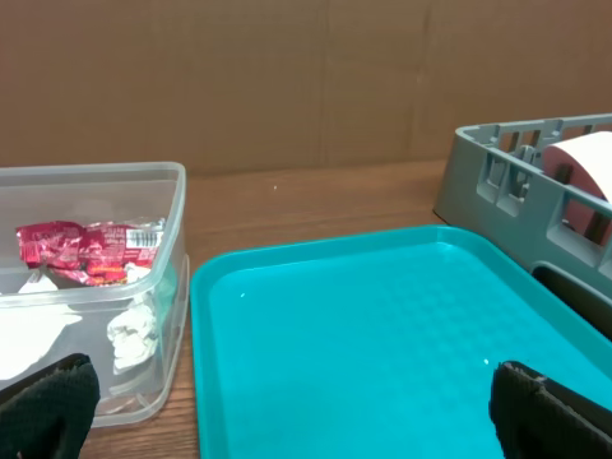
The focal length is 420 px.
Question: is the surface at (43, 276) behind the surface at (389, 74) depth-wise
(yes/no)
Answer: no

Question: Find the distance between the surface at (584, 339) and the camera. A rough figure will do. Say it as you would aloud.
Answer: thirty-two centimetres

Question: If I drew a straight line from the surface at (180, 129) to the surface at (446, 98), how long would it be? A rough figure will do. Say it as you would aloud.
Answer: forty centimetres

Question: i need the depth for the surface at (139, 80)
A rough figure will do. Say it as you would aloud.
Answer: fifty-three centimetres

Question: Seen from the camera, which is farther off, the surface at (446, 98) or the surface at (300, 38)?
Answer: the surface at (446, 98)

Question: I'd like the distance from the camera to the surface at (180, 129). A rough figure will do. Say it as you would aloud.
Answer: fifty-seven centimetres

Question: How far is the surface at (389, 74) from the surface at (43, 276)? A rough figure will do. Say it as you would aloud.
Answer: fifty centimetres

Question: Say how far the surface at (584, 339) is from the surface at (139, 80). A rough figure will do. Say it as you would aloud.
Answer: fifty-five centimetres

